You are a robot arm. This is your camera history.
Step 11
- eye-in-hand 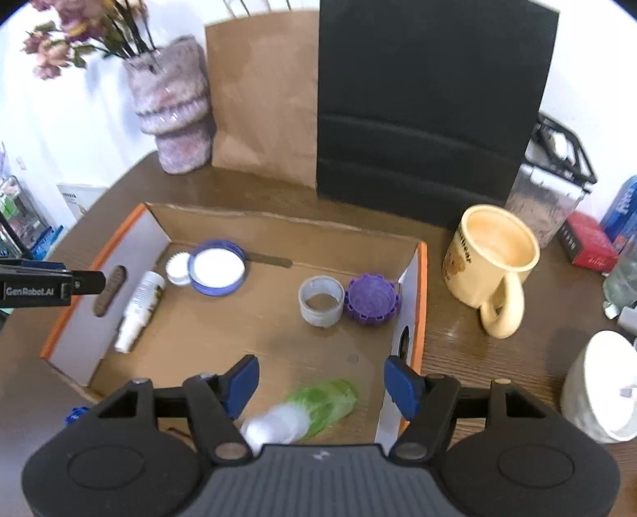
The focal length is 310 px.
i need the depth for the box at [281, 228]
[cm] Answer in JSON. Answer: {"estimate_cm": 31.7}
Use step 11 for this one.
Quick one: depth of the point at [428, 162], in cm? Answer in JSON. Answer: {"estimate_cm": 34.3}
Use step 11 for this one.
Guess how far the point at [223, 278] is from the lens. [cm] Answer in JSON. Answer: {"estimate_cm": 32.7}
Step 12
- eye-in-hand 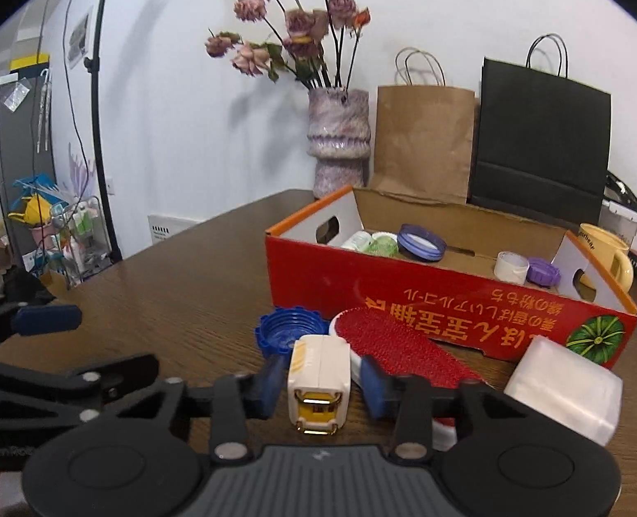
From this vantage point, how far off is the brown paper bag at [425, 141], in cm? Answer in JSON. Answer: {"estimate_cm": 53.5}
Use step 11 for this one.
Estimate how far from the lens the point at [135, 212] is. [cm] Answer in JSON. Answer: {"estimate_cm": 32.2}
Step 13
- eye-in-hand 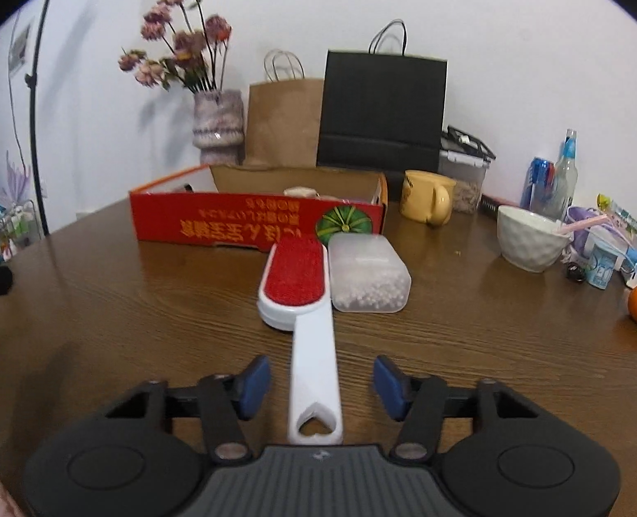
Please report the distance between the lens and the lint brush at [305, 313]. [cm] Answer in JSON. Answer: {"estimate_cm": 21.3}
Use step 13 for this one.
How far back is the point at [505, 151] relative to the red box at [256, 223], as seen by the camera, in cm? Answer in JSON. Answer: {"estimate_cm": 28.0}
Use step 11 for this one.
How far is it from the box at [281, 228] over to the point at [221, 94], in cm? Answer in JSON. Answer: {"estimate_cm": 28.6}
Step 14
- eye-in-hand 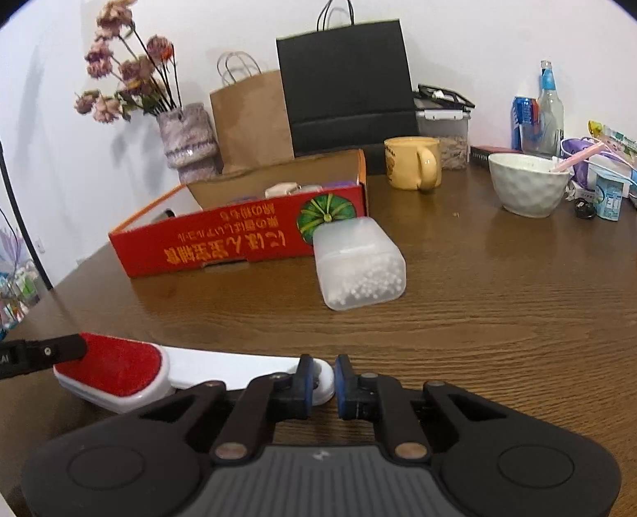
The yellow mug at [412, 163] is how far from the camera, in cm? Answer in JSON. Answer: {"estimate_cm": 45.2}
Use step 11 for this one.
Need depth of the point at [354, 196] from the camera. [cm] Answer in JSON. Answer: {"estimate_cm": 41.9}
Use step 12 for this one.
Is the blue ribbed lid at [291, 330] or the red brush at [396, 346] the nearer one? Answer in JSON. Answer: {"estimate": "red brush"}
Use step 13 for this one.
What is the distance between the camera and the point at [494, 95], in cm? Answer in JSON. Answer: {"estimate_cm": 56.5}
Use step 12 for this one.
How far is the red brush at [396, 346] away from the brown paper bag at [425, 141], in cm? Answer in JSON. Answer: {"estimate_cm": 47.6}
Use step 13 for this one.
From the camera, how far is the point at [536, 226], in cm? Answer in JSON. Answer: {"estimate_cm": 39.5}
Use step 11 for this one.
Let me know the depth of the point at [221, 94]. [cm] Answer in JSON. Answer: {"estimate_cm": 42.7}
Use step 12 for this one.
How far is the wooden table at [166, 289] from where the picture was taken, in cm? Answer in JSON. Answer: {"estimate_cm": 31.2}
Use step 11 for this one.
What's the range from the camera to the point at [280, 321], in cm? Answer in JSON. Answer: {"estimate_cm": 30.2}
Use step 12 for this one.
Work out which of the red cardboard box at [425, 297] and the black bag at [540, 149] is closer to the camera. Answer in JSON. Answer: {"estimate": "red cardboard box"}
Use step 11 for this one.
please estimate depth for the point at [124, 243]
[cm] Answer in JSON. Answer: {"estimate_cm": 30.6}
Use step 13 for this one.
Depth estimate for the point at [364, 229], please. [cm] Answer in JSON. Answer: {"estimate_cm": 31.4}
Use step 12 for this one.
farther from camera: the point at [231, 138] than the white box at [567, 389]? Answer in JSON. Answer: {"estimate": true}
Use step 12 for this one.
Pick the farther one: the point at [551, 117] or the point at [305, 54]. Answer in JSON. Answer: {"estimate": "point at [305, 54]"}
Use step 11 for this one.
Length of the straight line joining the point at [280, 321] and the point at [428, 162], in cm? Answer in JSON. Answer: {"estimate_cm": 25.2}
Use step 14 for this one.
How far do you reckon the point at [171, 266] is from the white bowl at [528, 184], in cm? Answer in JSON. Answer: {"estimate_cm": 44.5}
